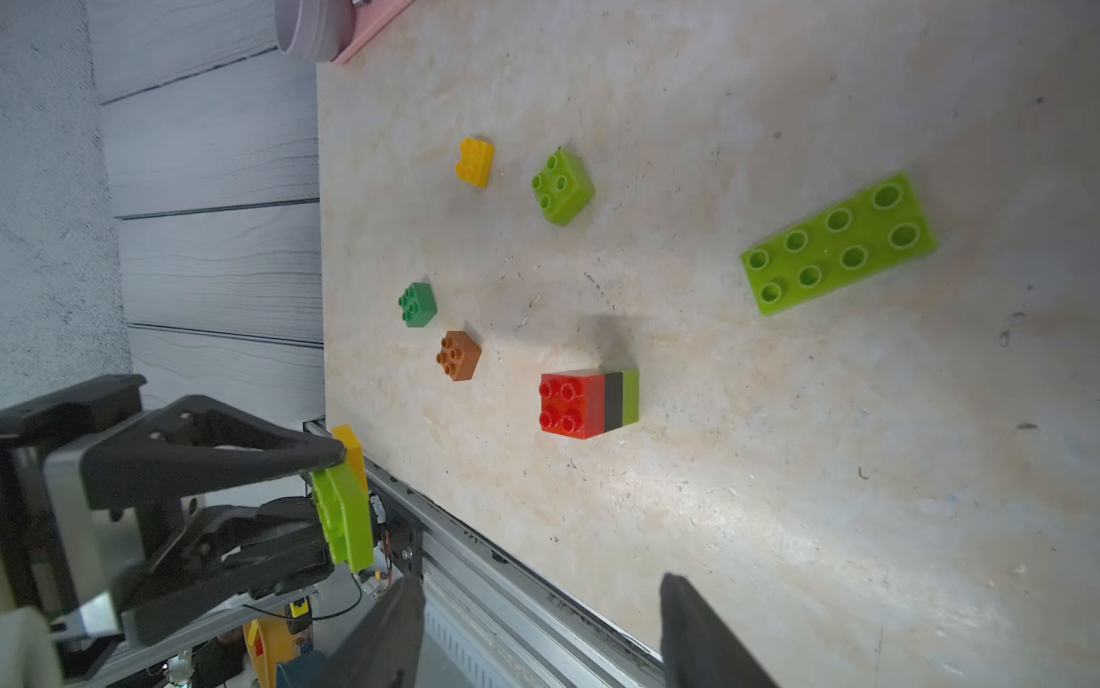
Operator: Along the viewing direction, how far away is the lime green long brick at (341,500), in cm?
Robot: Maybe 15.1 cm.
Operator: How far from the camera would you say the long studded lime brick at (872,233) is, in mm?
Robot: Depth: 156 mm.
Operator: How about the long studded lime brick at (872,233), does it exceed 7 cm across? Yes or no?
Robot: No.
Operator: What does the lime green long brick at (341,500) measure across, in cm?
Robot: Around 2.0 cm across.
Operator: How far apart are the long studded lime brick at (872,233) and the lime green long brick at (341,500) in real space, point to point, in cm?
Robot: My estimate is 23.5 cm.
